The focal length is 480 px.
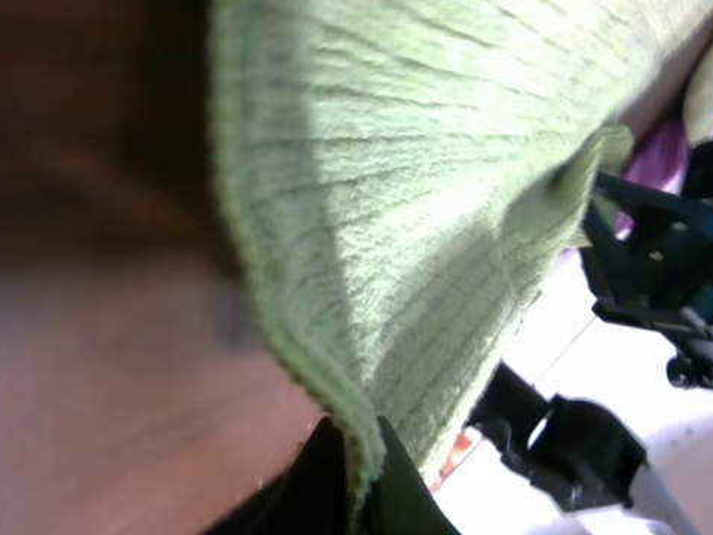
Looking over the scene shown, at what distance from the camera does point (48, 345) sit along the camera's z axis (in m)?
0.08

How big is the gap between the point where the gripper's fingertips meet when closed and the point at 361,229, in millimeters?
53

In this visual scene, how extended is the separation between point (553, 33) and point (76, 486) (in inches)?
6.90

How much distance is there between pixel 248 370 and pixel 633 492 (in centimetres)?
38.4

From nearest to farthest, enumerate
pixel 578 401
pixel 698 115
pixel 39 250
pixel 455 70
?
pixel 39 250
pixel 455 70
pixel 578 401
pixel 698 115

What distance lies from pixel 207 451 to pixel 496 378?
0.33m

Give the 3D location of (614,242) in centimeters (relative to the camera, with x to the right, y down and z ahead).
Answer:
(14.2, -1.3, 26.7)

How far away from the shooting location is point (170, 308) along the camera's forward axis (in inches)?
3.70

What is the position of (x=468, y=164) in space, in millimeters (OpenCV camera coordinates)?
(37, -34, 161)

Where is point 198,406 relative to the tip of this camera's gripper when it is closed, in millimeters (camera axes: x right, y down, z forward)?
(-42, 5, 38)

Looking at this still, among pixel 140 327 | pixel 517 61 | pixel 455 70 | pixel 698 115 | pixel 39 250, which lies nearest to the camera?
pixel 39 250

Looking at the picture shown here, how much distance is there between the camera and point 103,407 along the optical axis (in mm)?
99

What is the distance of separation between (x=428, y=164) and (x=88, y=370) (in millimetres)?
98

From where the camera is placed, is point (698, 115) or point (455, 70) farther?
point (698, 115)

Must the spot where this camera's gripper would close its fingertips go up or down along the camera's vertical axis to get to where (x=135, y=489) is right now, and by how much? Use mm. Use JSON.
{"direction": "down", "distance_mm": 32}

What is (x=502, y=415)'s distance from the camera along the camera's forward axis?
0.43 meters

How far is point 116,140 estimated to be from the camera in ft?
0.20

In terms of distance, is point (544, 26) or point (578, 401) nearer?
point (544, 26)

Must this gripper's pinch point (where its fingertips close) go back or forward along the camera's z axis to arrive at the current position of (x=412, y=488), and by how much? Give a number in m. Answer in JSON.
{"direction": "back", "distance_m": 0.031}

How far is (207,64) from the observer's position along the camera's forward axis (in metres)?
0.06

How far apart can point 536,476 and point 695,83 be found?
1.216 ft

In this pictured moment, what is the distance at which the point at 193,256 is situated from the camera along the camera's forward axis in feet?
0.29

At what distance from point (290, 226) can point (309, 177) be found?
11 mm

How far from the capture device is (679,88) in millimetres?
432

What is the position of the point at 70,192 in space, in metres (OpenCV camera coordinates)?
(-0.037, -0.010, 0.061)

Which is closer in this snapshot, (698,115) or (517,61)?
(517,61)

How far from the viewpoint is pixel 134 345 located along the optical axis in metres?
0.09
